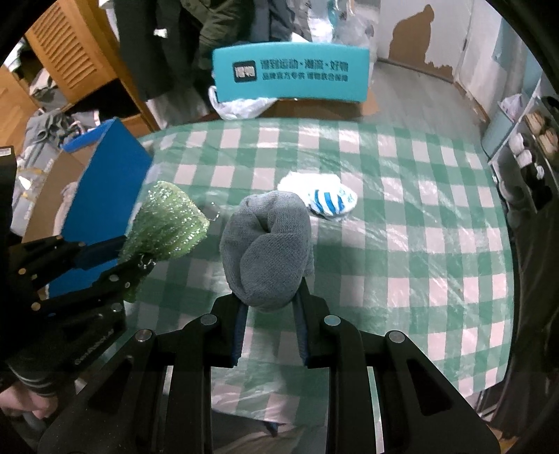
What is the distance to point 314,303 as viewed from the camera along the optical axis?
0.088 metres

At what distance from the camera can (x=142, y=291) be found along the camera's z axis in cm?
23.4

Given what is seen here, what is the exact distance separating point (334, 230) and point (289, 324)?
0.399ft

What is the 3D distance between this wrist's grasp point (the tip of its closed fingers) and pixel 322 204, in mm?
121

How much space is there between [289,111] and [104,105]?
39.14 inches

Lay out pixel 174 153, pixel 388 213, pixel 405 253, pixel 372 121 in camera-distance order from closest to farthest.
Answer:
1. pixel 405 253
2. pixel 388 213
3. pixel 174 153
4. pixel 372 121

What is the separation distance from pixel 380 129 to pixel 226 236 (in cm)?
29.2

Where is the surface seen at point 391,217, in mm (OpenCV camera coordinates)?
(155, -10, 246)

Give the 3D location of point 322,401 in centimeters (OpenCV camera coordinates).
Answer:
(5.1, 17.3, 15.6)

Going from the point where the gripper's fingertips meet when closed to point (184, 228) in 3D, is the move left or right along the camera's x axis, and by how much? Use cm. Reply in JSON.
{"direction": "left", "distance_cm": 6.8}

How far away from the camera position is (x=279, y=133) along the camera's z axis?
0.988 ft

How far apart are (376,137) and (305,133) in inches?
4.27

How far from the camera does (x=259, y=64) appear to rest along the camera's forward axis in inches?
14.32

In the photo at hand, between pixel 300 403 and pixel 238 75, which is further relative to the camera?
pixel 238 75

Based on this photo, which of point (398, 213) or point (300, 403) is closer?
point (300, 403)

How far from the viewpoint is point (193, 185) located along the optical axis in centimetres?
29.1

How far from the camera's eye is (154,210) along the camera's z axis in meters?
0.156

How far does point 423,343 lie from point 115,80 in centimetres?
105.4

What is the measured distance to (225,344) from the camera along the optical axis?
2.68 inches

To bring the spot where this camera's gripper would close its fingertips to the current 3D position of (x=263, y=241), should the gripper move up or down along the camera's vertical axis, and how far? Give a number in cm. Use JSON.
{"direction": "up", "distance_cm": 2.9}

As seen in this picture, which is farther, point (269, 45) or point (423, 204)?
point (269, 45)

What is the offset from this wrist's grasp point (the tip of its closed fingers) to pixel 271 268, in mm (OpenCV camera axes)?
(-1, -18, -36)

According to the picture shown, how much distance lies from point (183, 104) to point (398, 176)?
2.534 feet

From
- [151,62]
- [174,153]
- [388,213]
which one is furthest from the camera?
[151,62]

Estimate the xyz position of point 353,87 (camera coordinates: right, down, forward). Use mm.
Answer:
(180, -305, 377)

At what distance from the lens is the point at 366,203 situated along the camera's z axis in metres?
0.258

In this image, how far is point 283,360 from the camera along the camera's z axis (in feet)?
0.629
